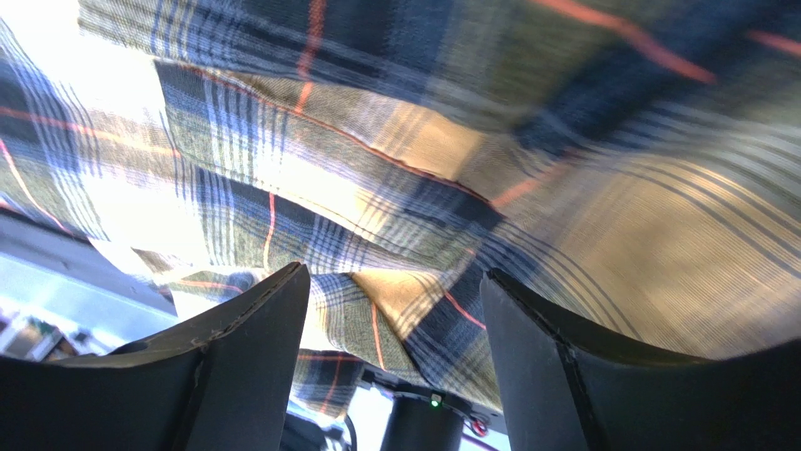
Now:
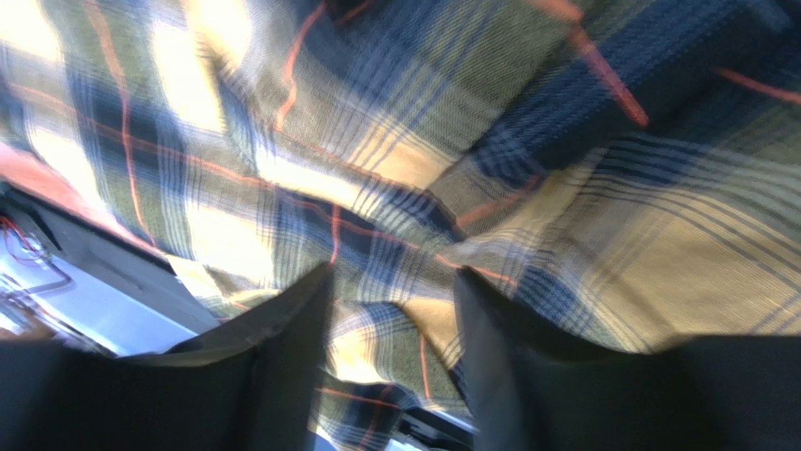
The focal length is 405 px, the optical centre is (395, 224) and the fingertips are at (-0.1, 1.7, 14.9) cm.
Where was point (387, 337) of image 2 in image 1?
[337, 307]
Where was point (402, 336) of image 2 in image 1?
[352, 306]
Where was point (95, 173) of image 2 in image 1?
out of view
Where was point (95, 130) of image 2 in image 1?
out of view
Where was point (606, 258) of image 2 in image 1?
[574, 223]
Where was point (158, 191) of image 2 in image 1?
[47, 170]
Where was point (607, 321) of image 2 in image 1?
[576, 288]
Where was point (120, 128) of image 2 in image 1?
out of view
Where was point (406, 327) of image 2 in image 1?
[357, 297]
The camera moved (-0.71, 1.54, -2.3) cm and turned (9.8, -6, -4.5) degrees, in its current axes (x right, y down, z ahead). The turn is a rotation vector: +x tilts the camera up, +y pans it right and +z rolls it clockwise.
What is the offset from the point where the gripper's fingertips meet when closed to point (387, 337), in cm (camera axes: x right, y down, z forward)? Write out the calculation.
Same point in image 1: (337, 307)
Lens distortion: small
Without the rotation = (337, 307) rotated by (-9.8, 6, 4.5) degrees = (369, 378)
Disparity in y = 378 - 337 = 41 px
Pixels from centre = 378 - 224 = 154 px
Depth = (focal length * move down - pixels from centre * move ahead) / disparity = (405 * 1.54 - 154 * (-2.3)) / 41 = (623.7 - (-354.2)) / 41 = 977.9 / 41 = 23.9 cm
Right of the camera = (x - centre x) * depth / focal length = (387 - 395) * 23.9 / 405 = -0.5 cm
Down from the camera = (y - centre y) * depth / focal length = (337 - 224) * 23.9 / 405 = 6.7 cm
Offset = (right, down, depth) - fingertips = (-0.5, 6.7, 23.9) - (-0.1, 1.7, 14.9) = (-0.4, 5.0, 9.0) cm
Would closing now pinch that exact spot? no
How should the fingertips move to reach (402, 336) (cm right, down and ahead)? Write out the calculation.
Same point in image 1: (352, 306)
Lens distortion: small
Without the rotation = (352, 306) rotated by (-9.8, 6, 4.5) degrees = (384, 378)
Disparity in y = 378 - 336 = 42 px
Pixels from centre = 378 - 224 = 154 px
Depth = (focal length * move down - pixels from centre * move ahead) / disparity = (405 * 1.54 - 154 * (-2.3)) / 42 = (623.7 - (-354.2)) / 42 = 977.9 / 42 = 23.3 cm
Right of the camera = (x - centre x) * depth / focal length = (402 - 395) * 23.3 / 405 = 0.4 cm
Down from the camera = (y - centre y) * depth / focal length = (336 - 224) * 23.3 / 405 = 6.4 cm
Offset = (right, down, depth) - fingertips = (0.4, 6.4, 23.3) - (-0.1, 1.7, 14.9) = (0.5, 4.7, 8.4) cm
Would closing now pinch that exact spot? no
